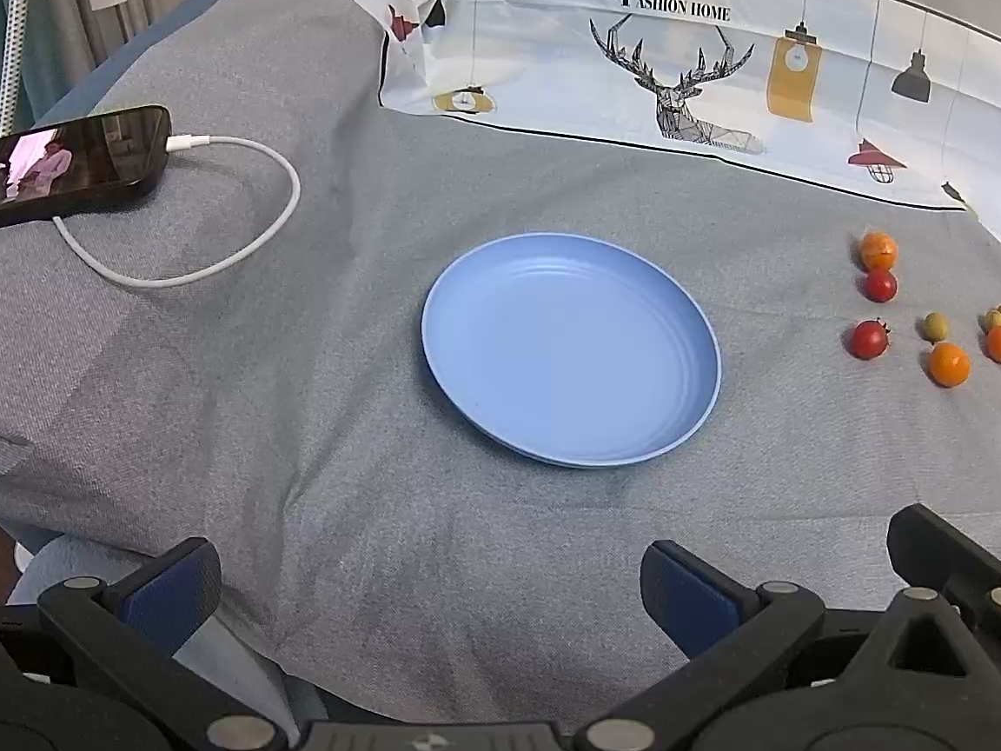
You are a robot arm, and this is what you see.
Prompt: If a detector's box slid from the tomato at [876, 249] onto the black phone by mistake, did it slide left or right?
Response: Left

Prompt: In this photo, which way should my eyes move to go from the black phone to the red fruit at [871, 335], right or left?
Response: Right

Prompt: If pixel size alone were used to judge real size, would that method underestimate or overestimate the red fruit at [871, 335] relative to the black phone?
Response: Underestimate

